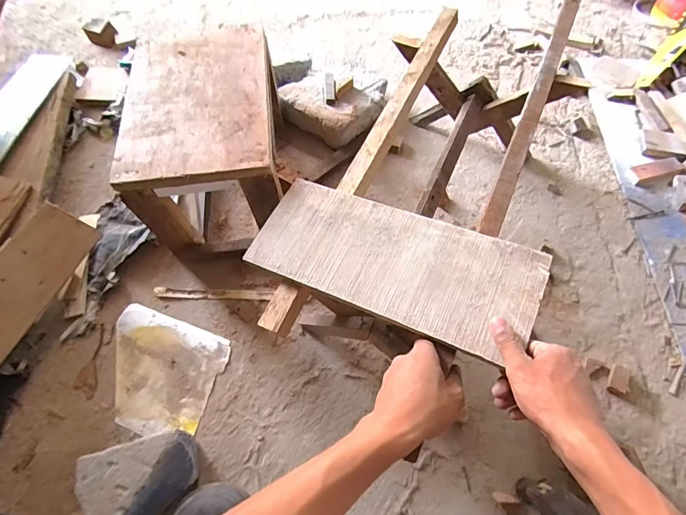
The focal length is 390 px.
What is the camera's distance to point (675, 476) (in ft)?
1.783

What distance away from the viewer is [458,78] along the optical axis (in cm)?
94.8

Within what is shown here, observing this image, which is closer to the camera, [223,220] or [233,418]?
[233,418]

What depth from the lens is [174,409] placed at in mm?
603

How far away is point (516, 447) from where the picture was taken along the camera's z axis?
56.0 cm

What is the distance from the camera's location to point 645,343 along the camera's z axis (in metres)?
0.630

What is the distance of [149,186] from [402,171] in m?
0.475

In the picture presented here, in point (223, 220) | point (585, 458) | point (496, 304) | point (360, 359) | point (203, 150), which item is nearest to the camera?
point (585, 458)

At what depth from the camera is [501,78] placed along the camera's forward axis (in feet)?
3.105

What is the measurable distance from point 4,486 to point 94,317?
258mm

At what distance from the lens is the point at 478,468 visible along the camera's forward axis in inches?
21.78

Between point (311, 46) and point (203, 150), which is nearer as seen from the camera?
point (203, 150)

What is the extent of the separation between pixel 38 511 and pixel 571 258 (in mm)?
918

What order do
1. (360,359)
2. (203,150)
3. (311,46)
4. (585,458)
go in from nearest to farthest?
(585,458) < (203,150) < (360,359) < (311,46)

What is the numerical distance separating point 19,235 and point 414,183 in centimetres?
71.2

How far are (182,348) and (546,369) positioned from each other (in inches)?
21.11

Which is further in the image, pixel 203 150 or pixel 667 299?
pixel 667 299

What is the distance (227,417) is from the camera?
1.961 feet

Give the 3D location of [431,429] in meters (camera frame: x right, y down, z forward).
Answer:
(0.080, 0.155, 0.354)

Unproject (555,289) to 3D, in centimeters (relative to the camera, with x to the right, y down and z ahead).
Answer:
(36.7, 5.5, 68.0)

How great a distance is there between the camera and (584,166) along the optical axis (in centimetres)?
80.8

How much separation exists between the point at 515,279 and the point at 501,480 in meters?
0.303

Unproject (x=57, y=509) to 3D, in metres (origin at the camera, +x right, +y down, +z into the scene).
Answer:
(-0.394, 0.349, 0.545)
